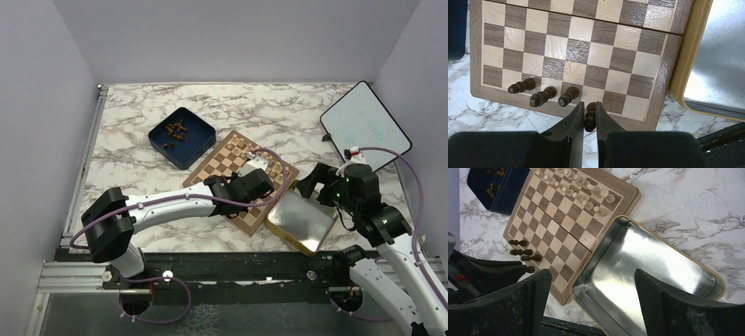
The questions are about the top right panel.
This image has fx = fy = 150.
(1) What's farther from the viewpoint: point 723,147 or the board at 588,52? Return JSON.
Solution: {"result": "point 723,147"}
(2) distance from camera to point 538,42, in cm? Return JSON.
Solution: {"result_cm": 20.8}
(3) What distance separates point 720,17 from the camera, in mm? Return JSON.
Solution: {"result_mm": 198}
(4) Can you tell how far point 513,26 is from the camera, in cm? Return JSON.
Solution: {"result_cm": 20.7}
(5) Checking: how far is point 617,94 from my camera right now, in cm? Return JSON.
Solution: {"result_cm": 21.1}
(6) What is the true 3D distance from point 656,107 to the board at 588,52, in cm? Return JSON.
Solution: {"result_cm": 11.9}
